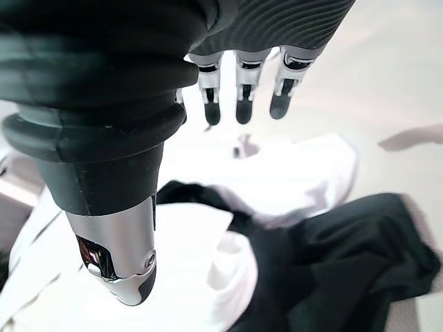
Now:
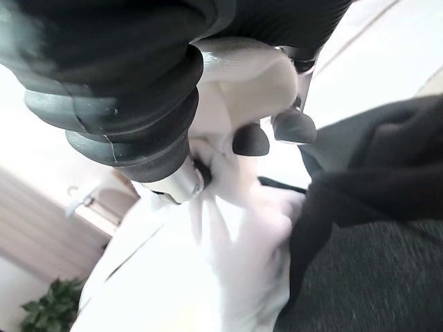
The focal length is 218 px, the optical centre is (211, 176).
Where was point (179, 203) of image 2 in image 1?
on the gripper
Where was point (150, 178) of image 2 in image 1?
on the gripper
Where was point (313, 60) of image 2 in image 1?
on the gripper
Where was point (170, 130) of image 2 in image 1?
on the gripper
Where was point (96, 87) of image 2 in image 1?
on the gripper
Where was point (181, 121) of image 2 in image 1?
on the gripper
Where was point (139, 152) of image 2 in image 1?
on the gripper
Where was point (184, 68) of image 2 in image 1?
on the gripper
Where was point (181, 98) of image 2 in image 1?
on the gripper
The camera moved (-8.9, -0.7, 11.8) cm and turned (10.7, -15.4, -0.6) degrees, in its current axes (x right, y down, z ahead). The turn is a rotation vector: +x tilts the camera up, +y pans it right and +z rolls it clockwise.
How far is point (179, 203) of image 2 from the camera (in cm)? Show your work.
In image 1: it moves with the camera, so can't triangulate
Estimated depth ≈ 10.8 cm
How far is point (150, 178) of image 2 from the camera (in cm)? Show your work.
In image 1: it moves with the camera, so can't triangulate
Estimated depth ≈ 7.9 cm
